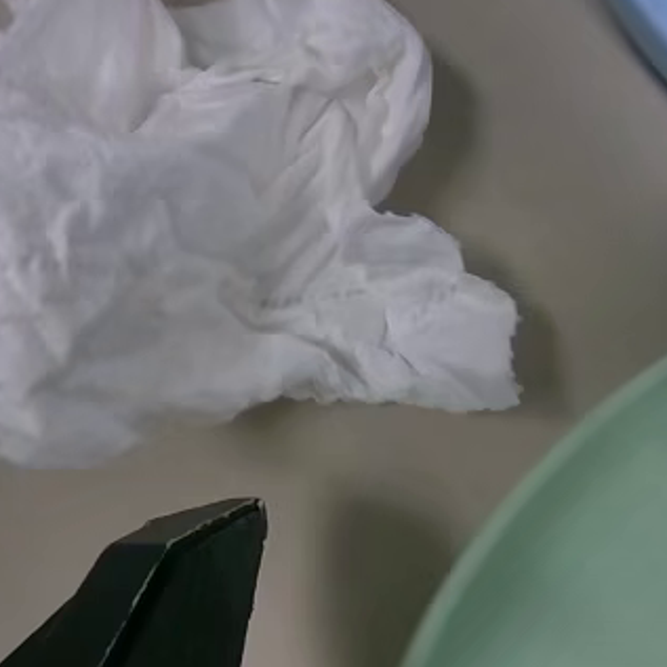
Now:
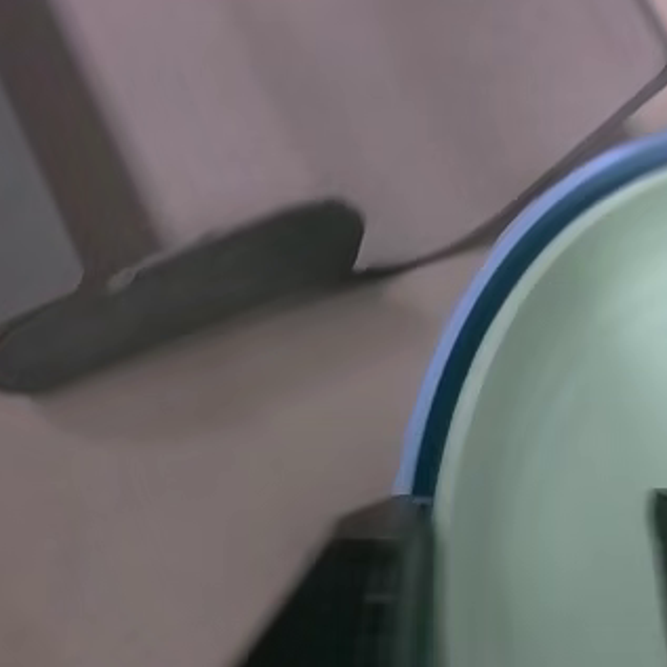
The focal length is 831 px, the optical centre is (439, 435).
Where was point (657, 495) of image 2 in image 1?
on the gripper
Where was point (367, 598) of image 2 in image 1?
on the gripper
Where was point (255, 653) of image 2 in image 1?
on the gripper
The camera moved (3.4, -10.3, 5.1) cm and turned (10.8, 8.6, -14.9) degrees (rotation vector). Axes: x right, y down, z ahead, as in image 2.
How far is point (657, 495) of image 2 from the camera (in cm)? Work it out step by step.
Same point in image 1: it moves with the camera, so can't triangulate
Estimated depth ~ 10.7 cm
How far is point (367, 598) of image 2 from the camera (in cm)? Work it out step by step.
Same point in image 1: it moves with the camera, so can't triangulate
Estimated depth ~ 7.4 cm
